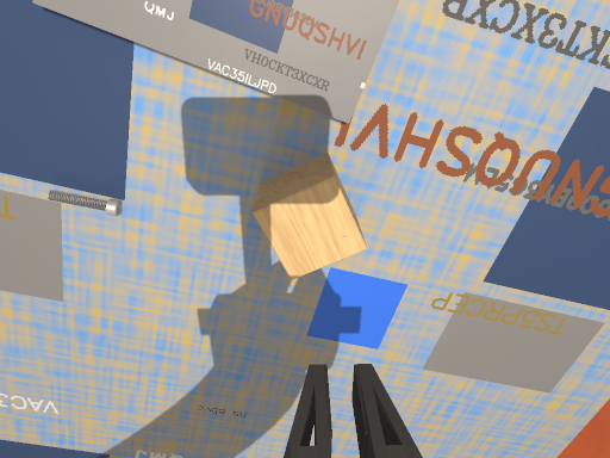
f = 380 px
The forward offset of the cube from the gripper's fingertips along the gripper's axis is 89 mm.
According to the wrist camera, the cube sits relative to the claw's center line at 13 mm up.
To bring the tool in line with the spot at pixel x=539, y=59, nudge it right.
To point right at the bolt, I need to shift 134 mm to the left and 8 mm up.
